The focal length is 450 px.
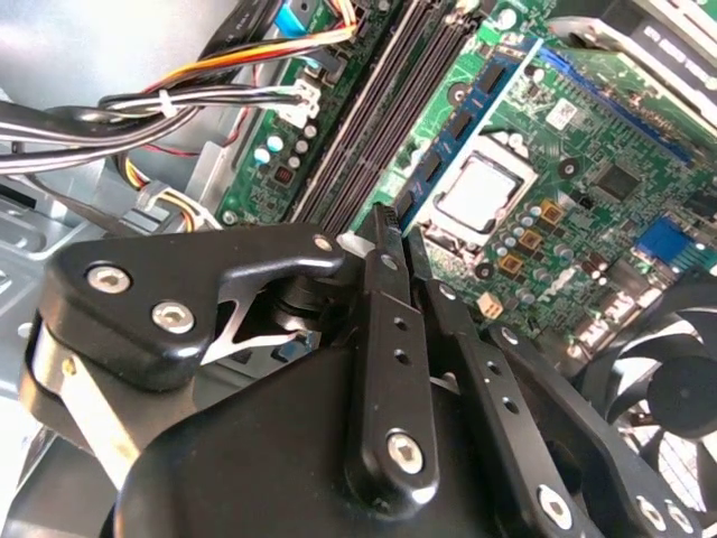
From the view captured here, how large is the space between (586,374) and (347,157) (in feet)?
0.57

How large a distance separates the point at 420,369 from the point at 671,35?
14.9cm

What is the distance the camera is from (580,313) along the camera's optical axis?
288mm

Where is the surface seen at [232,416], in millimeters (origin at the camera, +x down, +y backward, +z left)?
(23, -67, 19)

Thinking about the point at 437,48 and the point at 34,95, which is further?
the point at 34,95

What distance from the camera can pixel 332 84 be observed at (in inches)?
8.25

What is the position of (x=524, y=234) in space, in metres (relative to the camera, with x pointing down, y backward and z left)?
(-0.017, -0.250, -0.095)

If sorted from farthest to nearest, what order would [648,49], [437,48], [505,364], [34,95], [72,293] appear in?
[34,95] > [437,48] > [648,49] > [505,364] > [72,293]

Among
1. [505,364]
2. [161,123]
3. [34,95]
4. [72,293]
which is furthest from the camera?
[34,95]

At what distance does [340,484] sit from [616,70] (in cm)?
17.5

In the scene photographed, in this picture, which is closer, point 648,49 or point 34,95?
point 648,49

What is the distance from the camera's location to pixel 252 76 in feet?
0.72

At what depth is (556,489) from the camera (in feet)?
0.23

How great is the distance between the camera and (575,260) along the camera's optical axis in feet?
0.88

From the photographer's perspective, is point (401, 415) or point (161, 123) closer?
point (401, 415)

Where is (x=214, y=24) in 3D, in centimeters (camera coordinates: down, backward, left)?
(-11.9, -21.8, 7.1)

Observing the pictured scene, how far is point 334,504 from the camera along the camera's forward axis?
0.06 meters

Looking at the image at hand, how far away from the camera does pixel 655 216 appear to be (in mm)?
256

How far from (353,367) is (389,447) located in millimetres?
23

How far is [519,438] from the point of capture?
0.08m

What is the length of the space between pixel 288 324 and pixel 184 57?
179 millimetres

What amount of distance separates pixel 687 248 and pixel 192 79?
10.35 inches

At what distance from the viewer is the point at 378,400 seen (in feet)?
0.24
